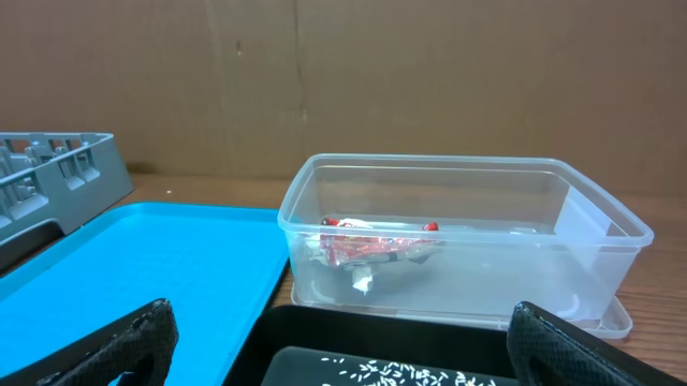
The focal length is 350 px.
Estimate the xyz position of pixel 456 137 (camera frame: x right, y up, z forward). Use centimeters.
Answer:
(19.4, 8.9, 57.9)

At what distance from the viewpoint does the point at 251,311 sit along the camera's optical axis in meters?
0.346

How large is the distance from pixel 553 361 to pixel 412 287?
0.241m

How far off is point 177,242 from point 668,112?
73.0 centimetres

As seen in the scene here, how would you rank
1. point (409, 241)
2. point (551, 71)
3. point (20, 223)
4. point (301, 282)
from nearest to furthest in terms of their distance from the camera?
point (409, 241) < point (301, 282) < point (20, 223) < point (551, 71)

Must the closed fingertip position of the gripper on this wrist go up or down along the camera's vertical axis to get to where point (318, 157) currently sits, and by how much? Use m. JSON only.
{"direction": "up", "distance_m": 0.079}

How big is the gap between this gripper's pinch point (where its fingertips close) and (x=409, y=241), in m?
0.201

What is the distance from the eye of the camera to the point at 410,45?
1.735ft

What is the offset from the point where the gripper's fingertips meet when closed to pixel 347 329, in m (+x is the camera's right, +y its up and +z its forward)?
(0.006, -0.082, 0.197)

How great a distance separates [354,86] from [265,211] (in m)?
0.248

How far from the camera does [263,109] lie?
0.609m

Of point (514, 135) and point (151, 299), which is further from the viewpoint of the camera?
point (514, 135)

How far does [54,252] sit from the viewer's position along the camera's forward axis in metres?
0.429

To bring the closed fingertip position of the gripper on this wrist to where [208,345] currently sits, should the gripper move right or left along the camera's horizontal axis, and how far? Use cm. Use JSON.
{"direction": "left", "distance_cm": 11.7}

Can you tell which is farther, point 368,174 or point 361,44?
point 361,44

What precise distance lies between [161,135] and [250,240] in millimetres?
344

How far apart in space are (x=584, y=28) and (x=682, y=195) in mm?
323

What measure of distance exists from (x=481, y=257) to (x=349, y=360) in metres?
0.140

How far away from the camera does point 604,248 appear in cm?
27.3

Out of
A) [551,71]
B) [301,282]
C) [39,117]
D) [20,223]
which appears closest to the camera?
[301,282]

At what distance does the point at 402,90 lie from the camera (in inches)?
22.02

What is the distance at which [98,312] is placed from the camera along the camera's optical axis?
1.143 feet

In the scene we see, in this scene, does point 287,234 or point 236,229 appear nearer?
point 287,234

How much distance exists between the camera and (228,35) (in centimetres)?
56.3

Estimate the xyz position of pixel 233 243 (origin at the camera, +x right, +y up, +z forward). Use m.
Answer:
(-0.140, -0.069, 0.456)

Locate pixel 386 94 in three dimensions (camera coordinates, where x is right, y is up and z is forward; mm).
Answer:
(76, 157, 566)

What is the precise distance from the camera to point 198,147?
0.660m
